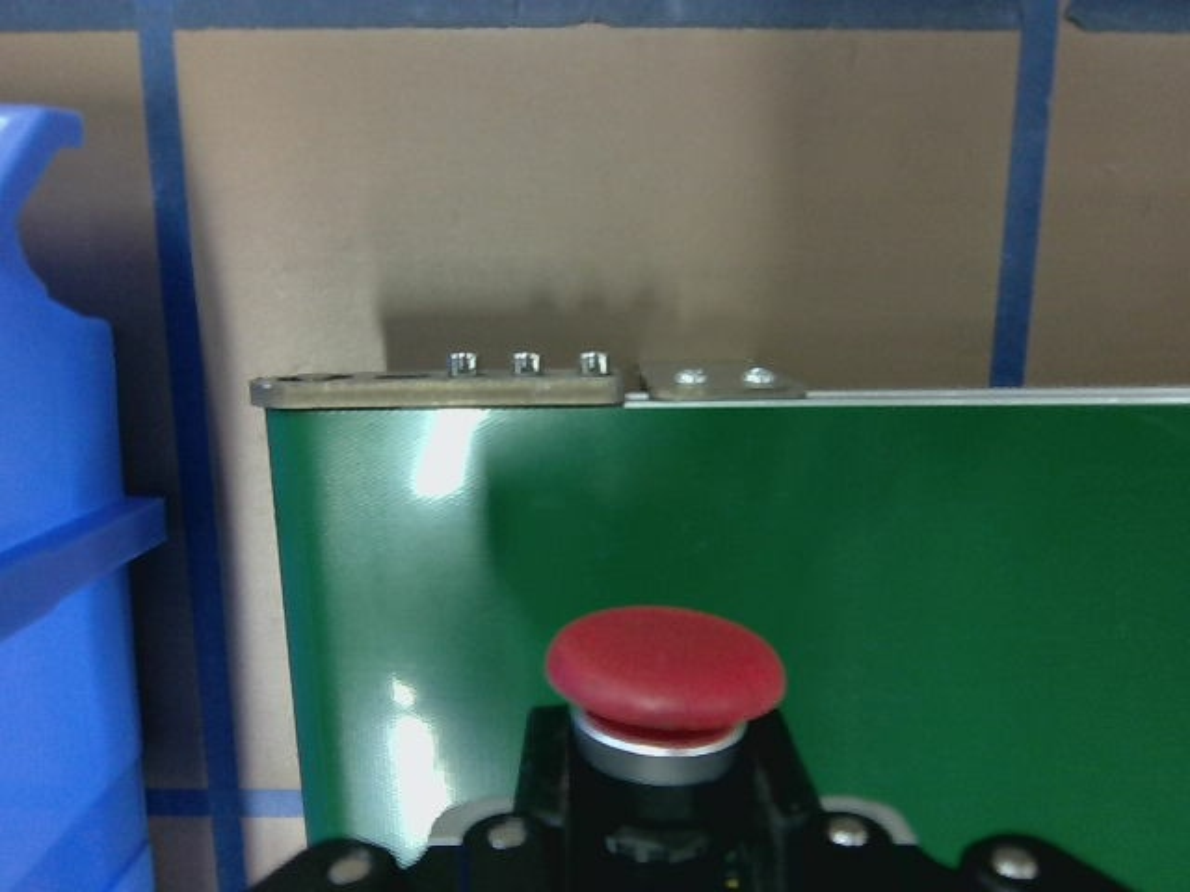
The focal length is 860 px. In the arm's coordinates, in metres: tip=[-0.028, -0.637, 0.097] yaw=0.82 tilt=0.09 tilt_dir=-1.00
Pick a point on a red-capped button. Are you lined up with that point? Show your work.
Red-capped button: at (672, 669)
Spot straight below the gripper: (666, 757)
Offset right in the picture ≈ 0.001 m
Offset up in the picture ≈ 0.024 m
Picture right, in the arm's axes = (cos(yaw), sin(yaw)) = (cos(0.82), sin(0.82)) = (0.682, 0.731)
Picture up, in the arm's axes = (-sin(yaw), cos(yaw)) = (-0.731, 0.682)
Move = offset right · picture right + offset up · picture up = 0.001 · (0.682, 0.731) + 0.024 · (-0.731, 0.682) = (-0.017, 0.017) m
Target = tip + move = (-0.028, -0.637) + (-0.017, 0.017) = (-0.045, -0.620) m
Length of the move = √((-0.017)² + 0.017²) = 0.024 m
Lined up (within 0.02 m)? 0.024 ≥ 0.02, so no
